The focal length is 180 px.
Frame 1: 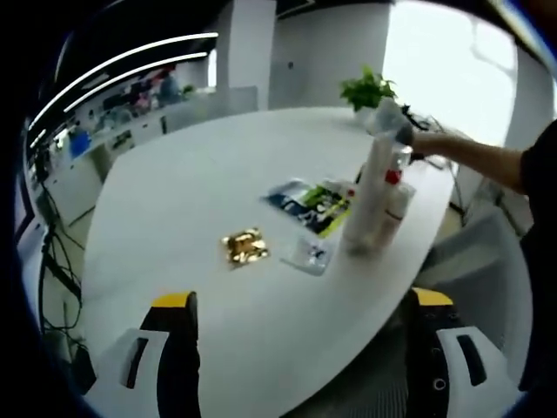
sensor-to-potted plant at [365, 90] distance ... 796 mm
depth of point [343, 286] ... 234 mm
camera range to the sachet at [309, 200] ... 365 mm
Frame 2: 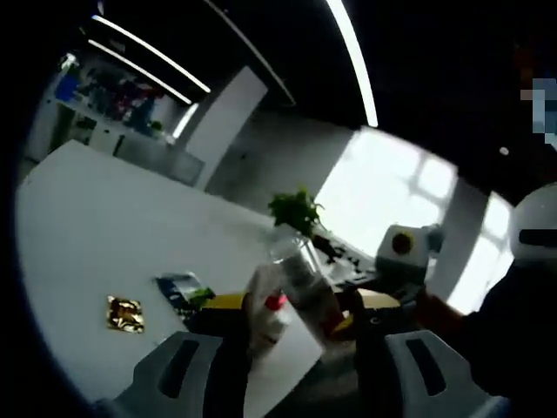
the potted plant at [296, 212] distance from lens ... 1100 mm
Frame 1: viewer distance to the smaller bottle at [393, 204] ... 219 mm
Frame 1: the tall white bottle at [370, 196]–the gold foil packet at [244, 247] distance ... 194 mm
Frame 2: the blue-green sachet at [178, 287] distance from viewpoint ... 290 mm
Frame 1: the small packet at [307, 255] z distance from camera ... 270 mm
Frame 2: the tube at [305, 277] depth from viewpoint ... 117 mm
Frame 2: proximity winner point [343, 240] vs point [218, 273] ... Point [218, 273]
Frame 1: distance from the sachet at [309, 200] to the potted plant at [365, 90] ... 860 mm
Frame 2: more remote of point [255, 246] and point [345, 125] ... Point [345, 125]
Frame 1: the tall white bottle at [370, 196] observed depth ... 203 mm
